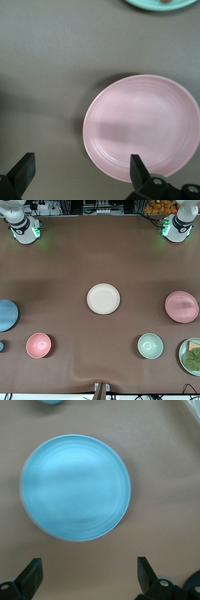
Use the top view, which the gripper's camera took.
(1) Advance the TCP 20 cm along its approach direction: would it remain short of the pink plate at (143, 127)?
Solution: no
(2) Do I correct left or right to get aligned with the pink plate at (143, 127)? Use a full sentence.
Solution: Horizontally, the pink plate at (143, 127) is offset from the gripper to the right.
